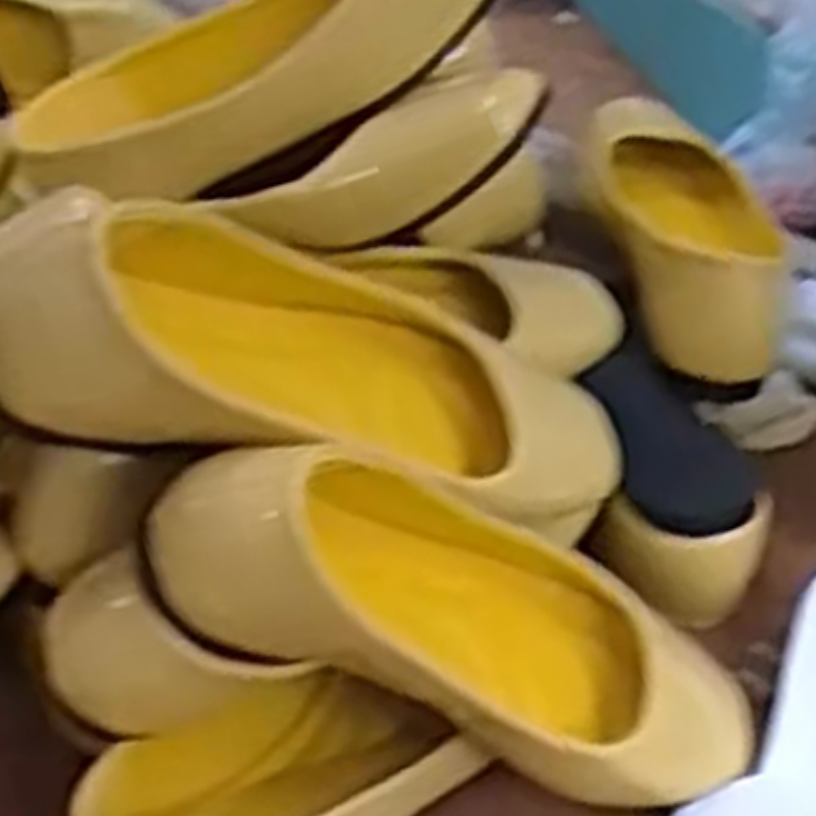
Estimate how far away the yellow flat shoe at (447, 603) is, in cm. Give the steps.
Opposite edges: (160, 496), (750, 757)
Actual size parallel to the image plane ~ 21.6 cm
Size in the image = sqrt((750 - 160)**2 + (757 - 496)**2) = 645 px
Focal length ~ 1560 px
Depth = focal length * actual size / size in the image = 1560 * 21.6 / 645 = 52.2 cm
